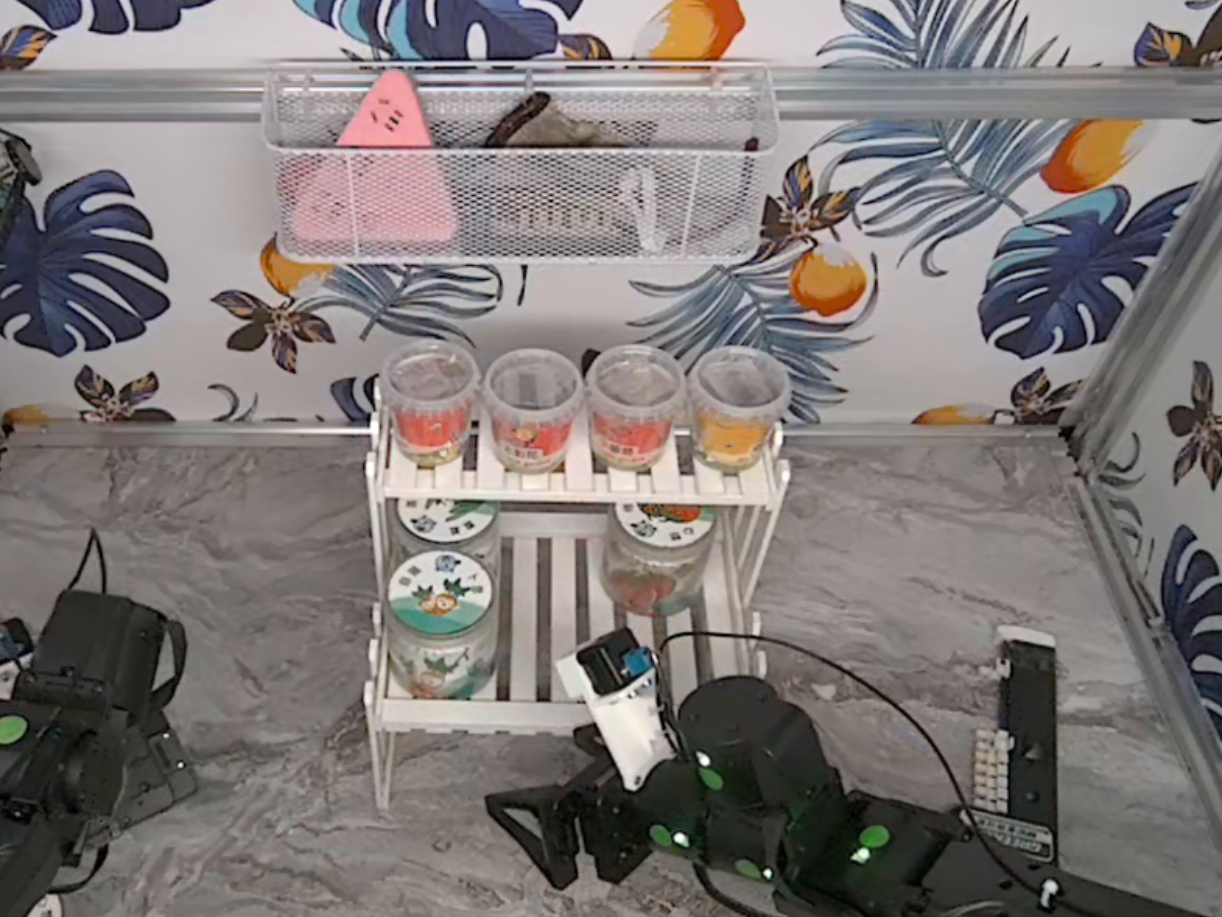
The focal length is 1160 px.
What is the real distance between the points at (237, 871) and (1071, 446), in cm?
97.4
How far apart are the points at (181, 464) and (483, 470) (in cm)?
49.8
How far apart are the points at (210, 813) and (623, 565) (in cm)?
39.9
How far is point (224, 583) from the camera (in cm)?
112.7
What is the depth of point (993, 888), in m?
0.560
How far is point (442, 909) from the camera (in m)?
0.915
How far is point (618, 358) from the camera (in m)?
0.813
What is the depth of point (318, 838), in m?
0.953
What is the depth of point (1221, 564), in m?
1.063
